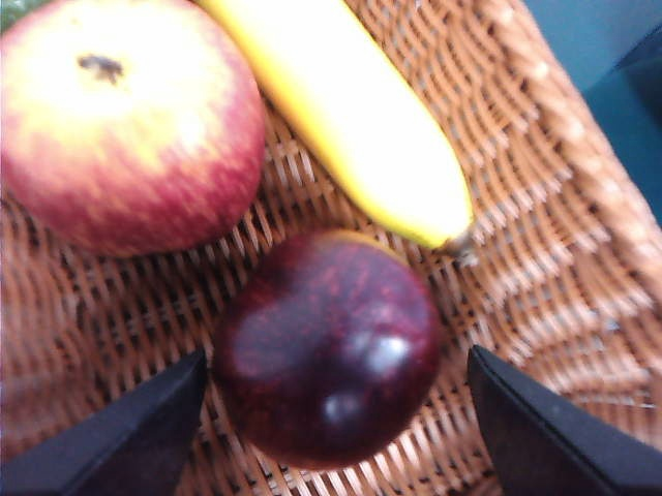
**Question:** If the plum drifted to the left in the image and the red-and-yellow fruit at <125, 115> didn't move, would the two get closer horizontally?
**Answer:** yes

**Question:** Which side of the banana needs a block so the red-and-yellow fruit at <125, 115> can't slide sideways into it, left or right, from the camera's view?
**Answer:** left

**Question:** If something struck the basket at <559, 207> on its right as seen in the photo, would the basket at <559, 207> move toward the middle or the edge of the frame?
**Answer:** the middle

